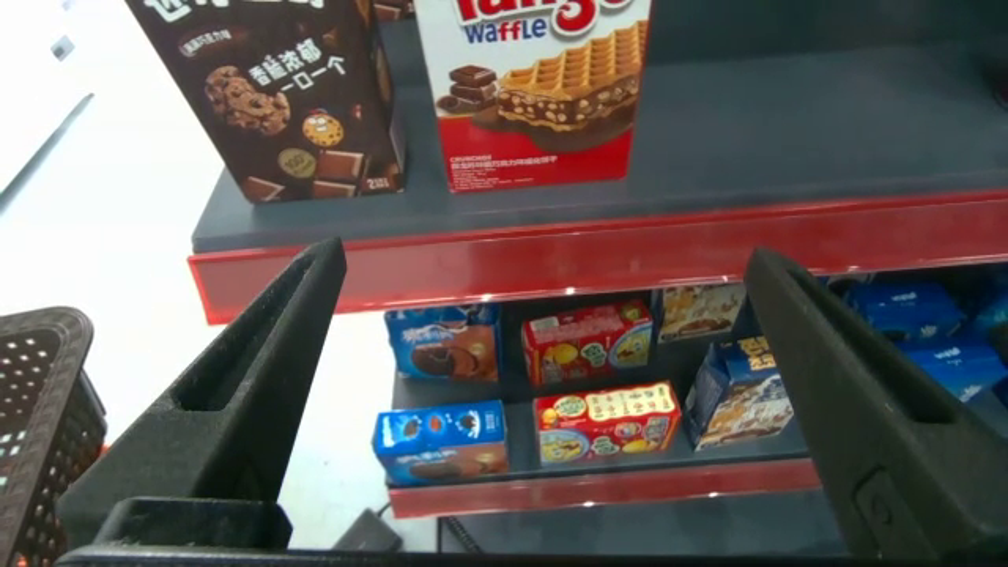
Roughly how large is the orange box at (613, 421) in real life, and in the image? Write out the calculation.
True size ≈ 14.6 cm
Opposite edges: (538, 432), (680, 413)
Apparent size = √((680 - 538)² + (432 - 413)²) = 143 px
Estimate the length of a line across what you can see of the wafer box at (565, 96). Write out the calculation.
True size ≈ 9.4 cm
Opposite edges: (433, 96), (638, 96)
Apparent size = 638 - 433 = 205 px
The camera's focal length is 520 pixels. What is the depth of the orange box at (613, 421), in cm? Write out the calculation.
Depth = focal length × true size / apparent size = 520 × 14.6 / 143 = 53.1 cm
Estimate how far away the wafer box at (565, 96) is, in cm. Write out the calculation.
Depth = focal length × true size / apparent size = 520 × 9.4 / 205 = 23.8 cm
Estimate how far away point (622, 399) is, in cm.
53.8
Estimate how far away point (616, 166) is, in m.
0.267
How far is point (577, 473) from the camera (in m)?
0.557
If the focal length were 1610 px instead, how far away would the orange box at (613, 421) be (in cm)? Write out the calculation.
Depth = focal length × true size / apparent size = 1610 × 14.6 / 143 = 164.4 cm
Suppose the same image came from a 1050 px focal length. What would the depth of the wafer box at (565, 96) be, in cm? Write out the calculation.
Depth = focal length × true size / apparent size = 1050 × 9.4 / 205 = 48.1 cm
